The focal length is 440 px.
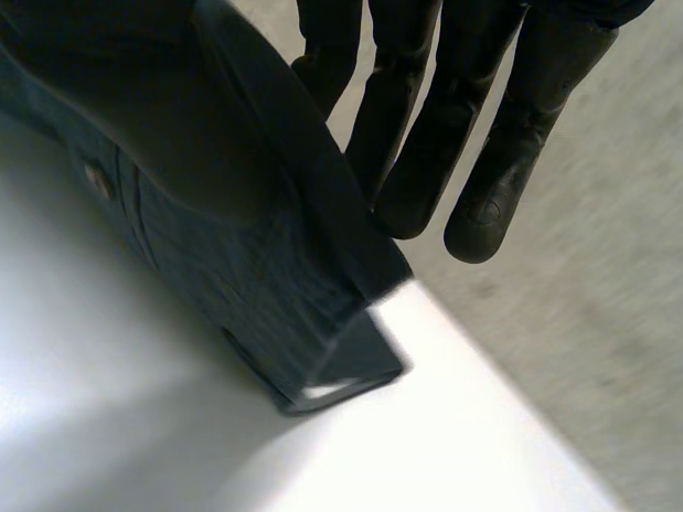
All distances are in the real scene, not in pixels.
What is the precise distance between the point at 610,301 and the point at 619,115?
25.0 cm

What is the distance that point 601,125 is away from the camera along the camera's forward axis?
0.58 meters

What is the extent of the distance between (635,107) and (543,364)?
37.3cm

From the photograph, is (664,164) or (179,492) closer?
(179,492)

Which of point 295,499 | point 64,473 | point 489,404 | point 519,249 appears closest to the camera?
point 64,473

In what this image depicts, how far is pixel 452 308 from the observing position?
0.70 m

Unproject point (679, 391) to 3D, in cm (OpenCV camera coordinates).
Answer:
(43.8, 17.5, 56.3)

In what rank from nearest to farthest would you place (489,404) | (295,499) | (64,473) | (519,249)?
(64,473) < (295,499) < (489,404) < (519,249)

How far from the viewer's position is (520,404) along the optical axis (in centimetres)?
59.2

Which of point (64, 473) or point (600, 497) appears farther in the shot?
point (600, 497)

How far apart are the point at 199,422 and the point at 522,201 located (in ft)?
1.79

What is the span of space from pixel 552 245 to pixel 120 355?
57.1 centimetres

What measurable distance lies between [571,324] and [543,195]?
18.8 centimetres

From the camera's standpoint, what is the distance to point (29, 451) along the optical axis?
19.6 cm

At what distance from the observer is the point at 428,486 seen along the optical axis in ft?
1.13

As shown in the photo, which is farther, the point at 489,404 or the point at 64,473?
the point at 489,404

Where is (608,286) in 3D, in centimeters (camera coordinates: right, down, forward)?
(36.5, 4.1, 59.2)

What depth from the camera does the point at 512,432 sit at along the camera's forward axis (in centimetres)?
51.3

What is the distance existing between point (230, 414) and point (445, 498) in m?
0.19

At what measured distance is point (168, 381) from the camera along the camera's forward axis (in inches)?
10.44

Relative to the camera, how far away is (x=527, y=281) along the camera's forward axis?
25.23 inches

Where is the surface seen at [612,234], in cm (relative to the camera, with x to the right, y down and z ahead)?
(36.7, -2.9, 58.4)

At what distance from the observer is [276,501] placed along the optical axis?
251 mm
